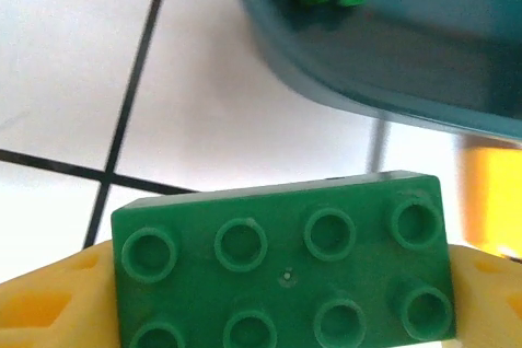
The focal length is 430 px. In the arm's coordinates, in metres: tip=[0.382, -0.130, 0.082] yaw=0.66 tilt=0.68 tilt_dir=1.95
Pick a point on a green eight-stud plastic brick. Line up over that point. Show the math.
Green eight-stud plastic brick: pixel (281, 285)
Where the gripper would land: (283, 269)
Error right in the picture ≈ -0.004 m
Error up in the picture ≈ 0.001 m
Picture right, in the arm's axes = (cos(yaw), sin(yaw)) = (cos(0.66), sin(0.66)) = (0.790, 0.613)
Picture up, in the arm's axes = (-sin(yaw), cos(yaw)) = (-0.613, 0.790)
Move = error right × picture right + error up × picture up = -0.004 × (0.790, 0.613) + 0.001 × (-0.613, 0.790) = (-0.004, -0.002) m
New position = tip + move = (0.382, -0.130) + (-0.004, -0.002) = (0.378, -0.132) m
Distance to move = √((-0.004)² + (-0.002)²) = 0.004 m
Lined up already (within 0.02 m)? 0.004 < 0.02, so yes
